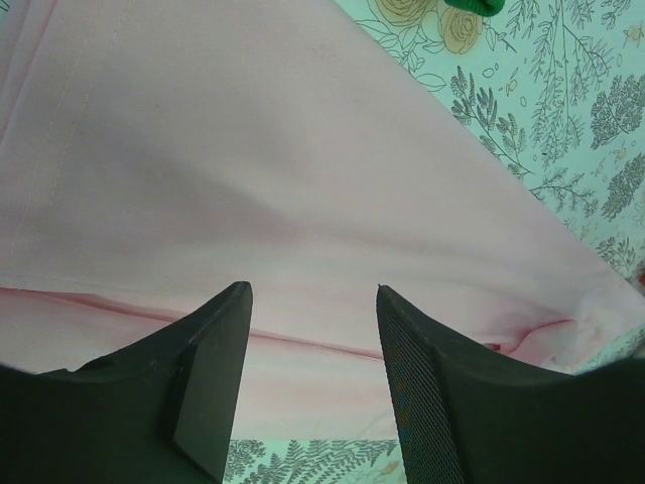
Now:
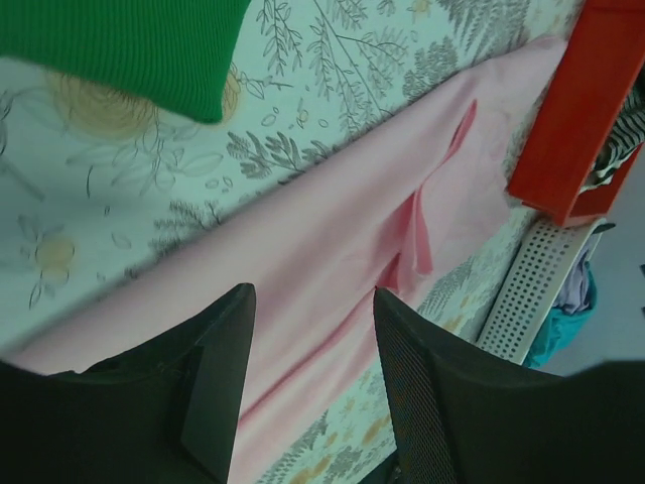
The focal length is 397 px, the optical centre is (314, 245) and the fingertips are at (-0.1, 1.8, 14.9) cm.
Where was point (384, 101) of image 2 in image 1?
[574, 110]
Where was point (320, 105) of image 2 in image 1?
[528, 83]
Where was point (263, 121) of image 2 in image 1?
[484, 71]
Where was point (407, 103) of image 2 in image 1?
[590, 124]
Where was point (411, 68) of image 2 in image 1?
[606, 90]
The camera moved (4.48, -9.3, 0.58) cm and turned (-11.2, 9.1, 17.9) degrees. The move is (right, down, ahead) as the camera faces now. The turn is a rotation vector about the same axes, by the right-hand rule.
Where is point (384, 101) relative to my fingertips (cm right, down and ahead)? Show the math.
Match in image 1: (574, 110)
Lens distortion: small
Without the rotation = (574, 110) rotated by (11.2, -9.1, -17.9) degrees = (449, -36)
Parallax in y = -36 − 101 = -137 px
Pixels from centre = -36 − 245 = -281 px
Depth = (focal length × move down − pixels from centre × move ahead) ÷ parallax = (397 × (-9.3) − (-281) × 0.58) ÷ (-137) = (-3692.1 − (-162.98)) ÷ (-137) = -3529.12 ÷ (-137) = 25.8 cm
Right of the camera = (x − centre x) × depth ÷ focal length = (384 − 314) × 25.8 ÷ 397 = 4.5 cm
Down from the camera = (y − centre y) × depth ÷ focal length = (101 − 245) × 25.8 ÷ 397 = -9.4 cm
From the fingertips = (right, down, depth) − fingertips = (4.5, -9.4, 25.8) − (-0.1, 1.8, 14.9) = (4.6, -11.2, 10.9) cm
Between the fingers? no
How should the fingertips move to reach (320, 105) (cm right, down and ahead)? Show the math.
Match in image 1: (528, 83)
Lens distortion: small
Without the rotation = (528, 83) rotated by (11.2, -9.1, -17.9) degrees = (399, -56)
Parallax in y = -56 − 105 = -161 px
Pixels from centre = -56 − 245 = -301 px
Depth = (focal length × move down − pixels from centre × move ahead) ÷ parallax = (397 × (-9.3) − (-301) × 0.58) ÷ (-161) = (-3692.1 − (-174.58)) ÷ (-161) = -3517.52 ÷ (-161) = 21.8 cm
Right of the camera = (x − centre x) × depth ÷ focal length = (320 − 314) × 21.8 ÷ 397 = 0.3 cm
Down from the camera = (y − centre y) × depth ÷ focal length = (105 − 245) × 21.8 ÷ 397 = -7.7 cm
From the fingertips = (right, down, depth) − fingertips = (0.3, -7.7, 21.8) − (-0.1, 1.8, 14.9) = (0.4, -9.5, 6.9) cm
Between the fingers? no
